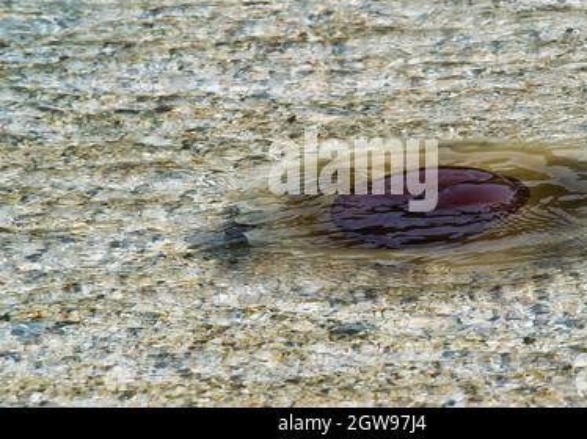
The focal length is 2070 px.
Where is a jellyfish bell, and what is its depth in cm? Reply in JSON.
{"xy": [437, 223], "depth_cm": 197.2}
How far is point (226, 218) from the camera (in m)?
2.042
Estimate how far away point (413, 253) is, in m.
1.942
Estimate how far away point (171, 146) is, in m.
2.188
